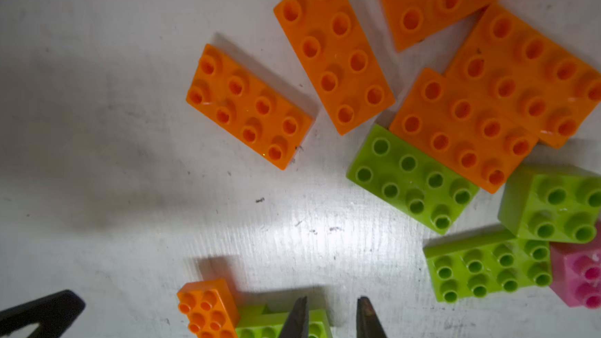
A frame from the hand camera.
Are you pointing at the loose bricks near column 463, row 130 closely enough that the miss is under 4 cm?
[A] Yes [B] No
B
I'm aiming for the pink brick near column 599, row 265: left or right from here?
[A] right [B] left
A
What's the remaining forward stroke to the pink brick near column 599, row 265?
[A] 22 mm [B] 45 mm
A
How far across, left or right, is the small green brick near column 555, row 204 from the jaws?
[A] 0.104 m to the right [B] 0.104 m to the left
A
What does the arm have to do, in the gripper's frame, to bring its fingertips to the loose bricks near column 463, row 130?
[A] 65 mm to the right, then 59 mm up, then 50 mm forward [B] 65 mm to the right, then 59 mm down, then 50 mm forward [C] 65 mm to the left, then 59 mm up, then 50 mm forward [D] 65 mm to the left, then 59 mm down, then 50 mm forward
A
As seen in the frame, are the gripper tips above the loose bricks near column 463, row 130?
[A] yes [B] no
B
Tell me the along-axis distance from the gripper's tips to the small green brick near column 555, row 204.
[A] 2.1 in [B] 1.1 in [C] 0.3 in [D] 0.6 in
B
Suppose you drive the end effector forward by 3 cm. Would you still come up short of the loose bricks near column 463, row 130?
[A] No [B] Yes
B
